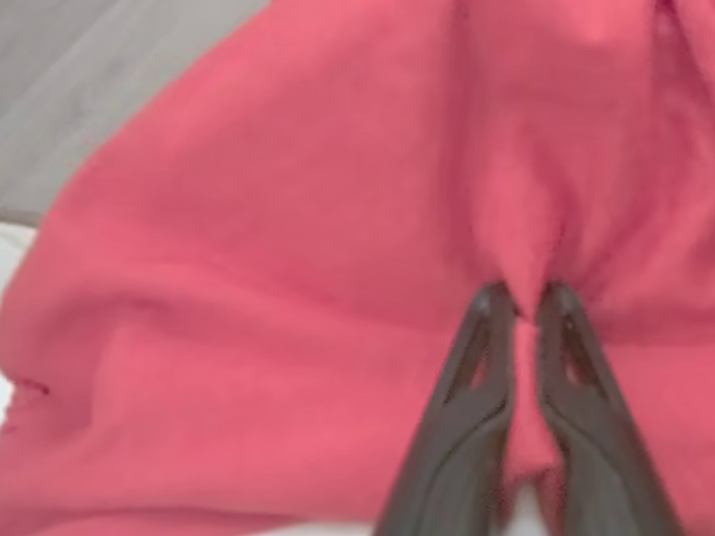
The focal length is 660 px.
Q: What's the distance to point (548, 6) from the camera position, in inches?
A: 3.8 inches
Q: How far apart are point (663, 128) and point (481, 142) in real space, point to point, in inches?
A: 1.2 inches
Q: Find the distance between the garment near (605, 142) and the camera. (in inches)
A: 3.9 inches
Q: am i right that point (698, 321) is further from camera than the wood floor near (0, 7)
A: no
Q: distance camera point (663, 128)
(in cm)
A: 10.0 centimetres
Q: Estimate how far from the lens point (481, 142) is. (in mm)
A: 104 millimetres
